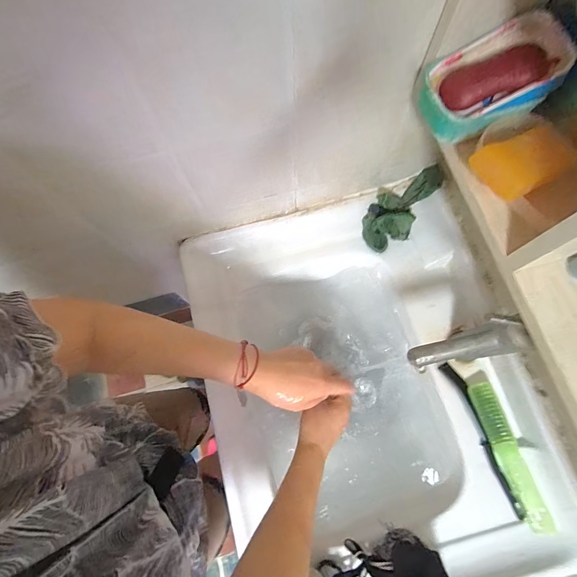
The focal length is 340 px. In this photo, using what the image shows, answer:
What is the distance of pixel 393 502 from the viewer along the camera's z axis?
0.524 meters

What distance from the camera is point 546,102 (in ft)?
1.100

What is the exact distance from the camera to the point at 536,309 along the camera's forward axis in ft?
1.055

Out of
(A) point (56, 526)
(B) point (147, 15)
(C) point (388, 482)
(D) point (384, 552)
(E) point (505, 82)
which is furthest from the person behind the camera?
(C) point (388, 482)

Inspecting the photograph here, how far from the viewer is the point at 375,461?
0.563 metres

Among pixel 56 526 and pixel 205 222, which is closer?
pixel 56 526

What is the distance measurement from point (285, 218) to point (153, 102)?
30.3cm

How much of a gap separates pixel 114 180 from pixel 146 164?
0.161ft

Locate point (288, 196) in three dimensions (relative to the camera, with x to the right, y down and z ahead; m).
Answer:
(0.000, -0.152, 0.565)

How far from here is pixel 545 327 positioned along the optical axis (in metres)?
0.318

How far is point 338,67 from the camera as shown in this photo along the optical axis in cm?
35.9

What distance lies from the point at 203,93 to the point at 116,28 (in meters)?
0.090

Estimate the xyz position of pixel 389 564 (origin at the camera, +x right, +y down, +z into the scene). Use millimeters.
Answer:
(128, 350, 432)

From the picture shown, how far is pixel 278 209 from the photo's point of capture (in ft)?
1.940

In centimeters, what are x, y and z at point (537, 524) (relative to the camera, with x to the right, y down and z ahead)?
(34.6, 32.8, 47.5)

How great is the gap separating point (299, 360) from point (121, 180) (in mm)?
312

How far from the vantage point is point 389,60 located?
1.181 feet

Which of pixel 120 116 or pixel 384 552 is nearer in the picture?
pixel 120 116

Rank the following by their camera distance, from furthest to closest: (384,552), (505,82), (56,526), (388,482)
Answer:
(388,482)
(384,552)
(505,82)
(56,526)

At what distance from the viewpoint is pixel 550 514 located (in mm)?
466

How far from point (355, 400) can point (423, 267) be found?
0.852 feet

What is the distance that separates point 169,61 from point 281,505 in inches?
18.36

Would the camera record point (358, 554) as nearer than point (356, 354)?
Yes
